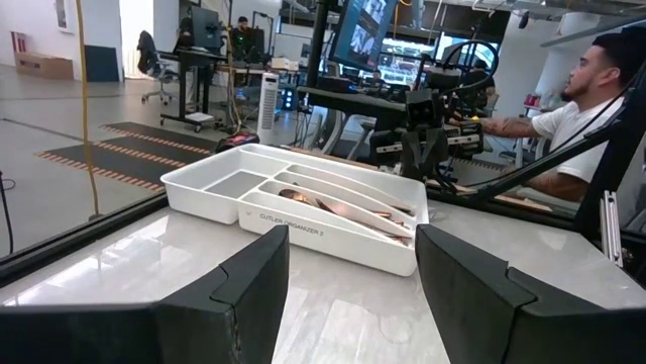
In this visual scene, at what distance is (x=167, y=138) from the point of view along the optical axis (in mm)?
3725

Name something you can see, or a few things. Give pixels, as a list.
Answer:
- person [580, 101]
- tray [304, 216]

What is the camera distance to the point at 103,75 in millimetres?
5278

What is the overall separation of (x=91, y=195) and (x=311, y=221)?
2388mm

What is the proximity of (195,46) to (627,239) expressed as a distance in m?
4.175

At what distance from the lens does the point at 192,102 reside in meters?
4.434

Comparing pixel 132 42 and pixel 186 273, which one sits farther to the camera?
pixel 132 42

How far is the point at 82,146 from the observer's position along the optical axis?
119.80 inches

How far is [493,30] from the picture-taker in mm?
4846

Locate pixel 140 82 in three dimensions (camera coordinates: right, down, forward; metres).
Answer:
(-3.218, -1.789, 5.650)

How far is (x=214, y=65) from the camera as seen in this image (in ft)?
13.724

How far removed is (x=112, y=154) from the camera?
2970 millimetres

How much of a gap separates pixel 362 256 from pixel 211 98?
15.396ft

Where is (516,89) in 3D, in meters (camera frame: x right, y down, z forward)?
(2.882, -1.447, 4.907)

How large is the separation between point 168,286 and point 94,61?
632.9 centimetres

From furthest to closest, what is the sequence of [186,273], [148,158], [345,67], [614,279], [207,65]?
[207,65] > [148,158] > [345,67] > [614,279] > [186,273]

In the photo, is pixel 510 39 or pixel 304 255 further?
pixel 510 39

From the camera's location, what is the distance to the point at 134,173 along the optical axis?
2668mm
